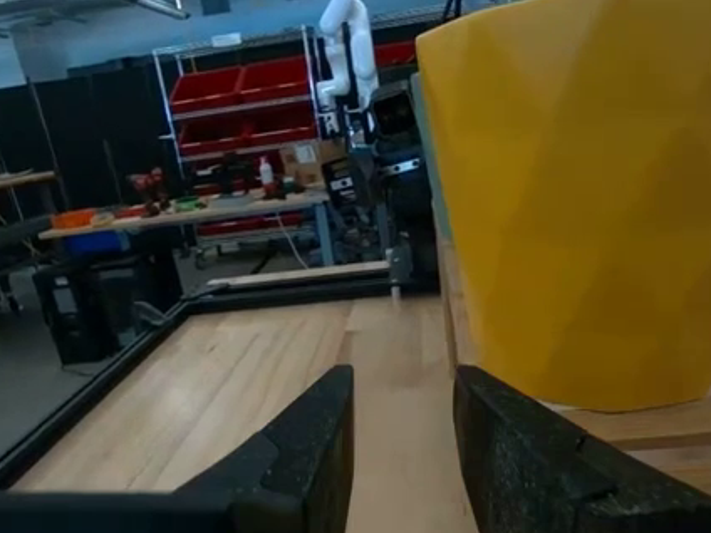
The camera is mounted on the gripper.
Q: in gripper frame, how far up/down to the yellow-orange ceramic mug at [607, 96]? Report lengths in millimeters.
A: It's 57 mm up in the gripper's frame.
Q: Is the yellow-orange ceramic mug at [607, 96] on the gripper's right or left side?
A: Right.
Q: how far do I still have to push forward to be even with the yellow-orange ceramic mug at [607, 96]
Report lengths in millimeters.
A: About 22 mm along the axis.
